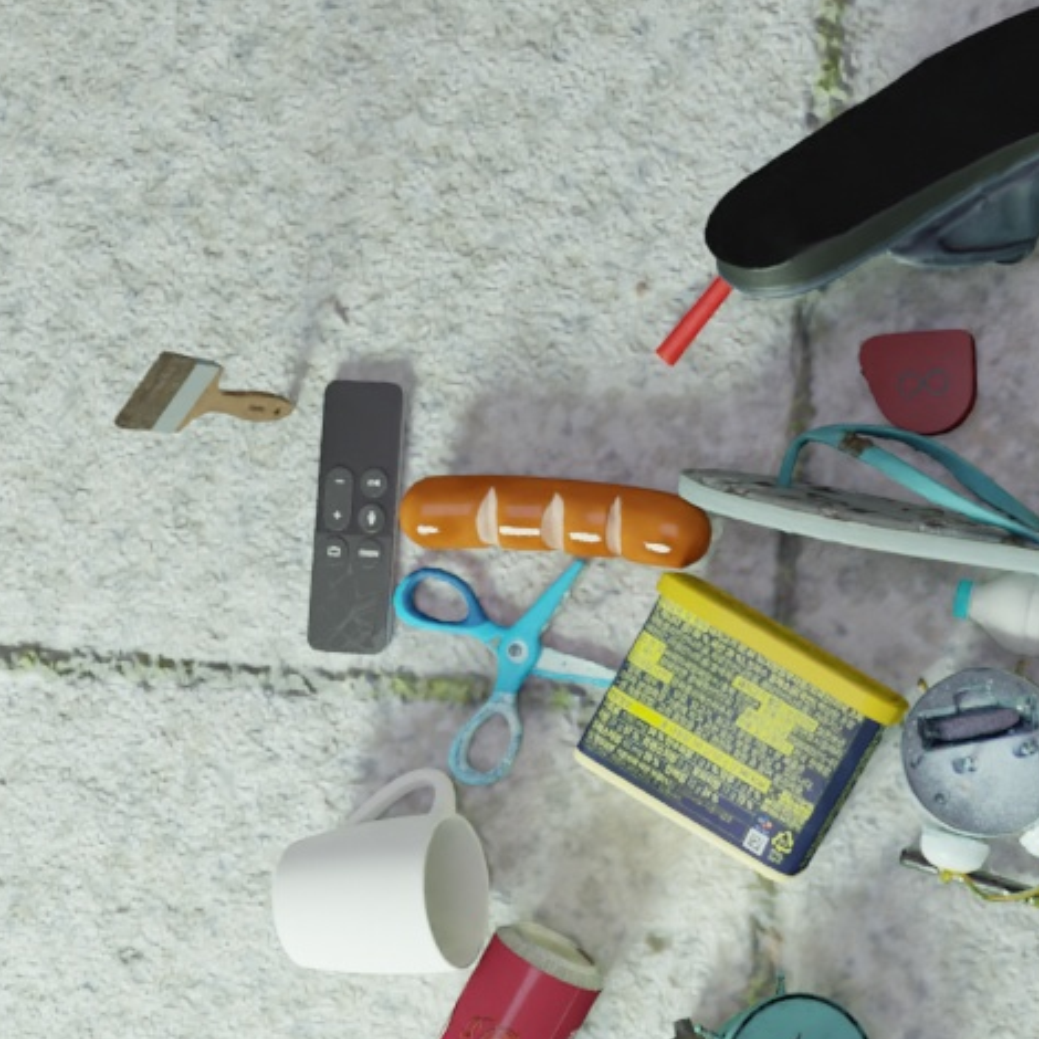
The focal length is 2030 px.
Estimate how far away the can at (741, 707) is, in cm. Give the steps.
Opposite edges: (624, 660), (849, 796)
True size across the view ≈ 13.1 cm
Size in pixels = √((849 − 624)² + (796 − 660)²) = 263 px
Distance from the camera = focal length × true size ÷ size in pixels = 2030 × 13.1 ÷ 263 = 101.1 cm
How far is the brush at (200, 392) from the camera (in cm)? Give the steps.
Opposite edges: (132, 392), (293, 407)
True size across the view ≈ 8.2 cm
Size in pixels = √((293 − 132)² + (407 − 392)²) = 162 px
Distance from the camera = focal length × true size ÷ size in pixels = 2030 × 8.2 ÷ 162 = 102.8 cm
